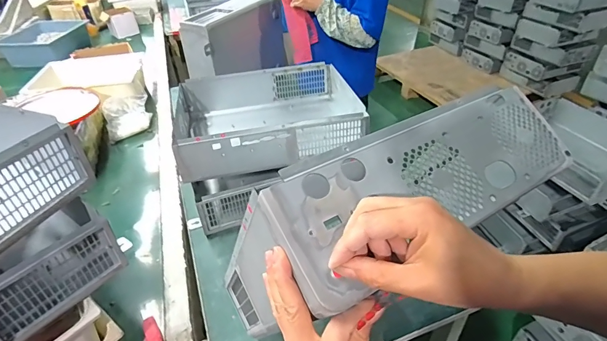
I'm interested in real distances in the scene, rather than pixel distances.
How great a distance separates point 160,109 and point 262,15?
1.548ft

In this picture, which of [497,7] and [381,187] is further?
[497,7]

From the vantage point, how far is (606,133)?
4.219 feet

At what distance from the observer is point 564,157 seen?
0.371 m

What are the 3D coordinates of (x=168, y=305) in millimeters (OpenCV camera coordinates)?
(-256, 256, 683)

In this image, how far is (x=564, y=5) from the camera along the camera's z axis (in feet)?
6.858

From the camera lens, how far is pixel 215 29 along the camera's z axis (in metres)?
1.043

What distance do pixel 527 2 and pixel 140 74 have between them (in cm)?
232.3

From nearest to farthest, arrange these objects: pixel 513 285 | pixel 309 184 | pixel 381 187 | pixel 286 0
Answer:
pixel 513 285, pixel 381 187, pixel 309 184, pixel 286 0

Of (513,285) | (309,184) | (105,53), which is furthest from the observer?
(105,53)

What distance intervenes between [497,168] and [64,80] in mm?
1476

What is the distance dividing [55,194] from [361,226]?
0.452 m

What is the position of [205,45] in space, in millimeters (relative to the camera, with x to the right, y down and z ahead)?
(-275, -354, 1019)

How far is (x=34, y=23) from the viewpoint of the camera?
1622mm

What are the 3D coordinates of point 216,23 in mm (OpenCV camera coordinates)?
(-250, -422, 1039)

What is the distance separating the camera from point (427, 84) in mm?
2489

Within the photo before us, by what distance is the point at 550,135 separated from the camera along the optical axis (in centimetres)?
38.0

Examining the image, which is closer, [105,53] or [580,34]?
[105,53]

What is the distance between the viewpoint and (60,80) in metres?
1.311

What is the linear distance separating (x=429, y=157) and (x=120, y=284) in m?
0.671

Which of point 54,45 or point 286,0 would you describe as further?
point 54,45

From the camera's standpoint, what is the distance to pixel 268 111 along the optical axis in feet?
3.345

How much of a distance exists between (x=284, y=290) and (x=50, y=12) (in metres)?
2.169
